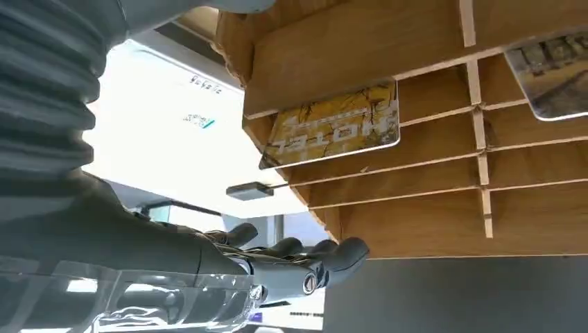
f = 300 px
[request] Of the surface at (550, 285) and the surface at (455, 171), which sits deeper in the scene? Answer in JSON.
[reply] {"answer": "surface at (550, 285)"}
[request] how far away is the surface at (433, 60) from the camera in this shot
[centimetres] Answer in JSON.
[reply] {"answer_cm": 11.3}
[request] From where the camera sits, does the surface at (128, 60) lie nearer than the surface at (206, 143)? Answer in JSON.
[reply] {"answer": true}
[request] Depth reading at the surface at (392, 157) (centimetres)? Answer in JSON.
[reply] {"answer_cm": 16.0}
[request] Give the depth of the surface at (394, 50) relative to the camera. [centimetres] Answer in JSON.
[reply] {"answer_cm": 12.3}
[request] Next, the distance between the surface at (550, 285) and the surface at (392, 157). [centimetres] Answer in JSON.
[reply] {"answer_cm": 19.4}
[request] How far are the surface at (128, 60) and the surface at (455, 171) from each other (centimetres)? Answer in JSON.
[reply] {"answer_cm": 20.5}
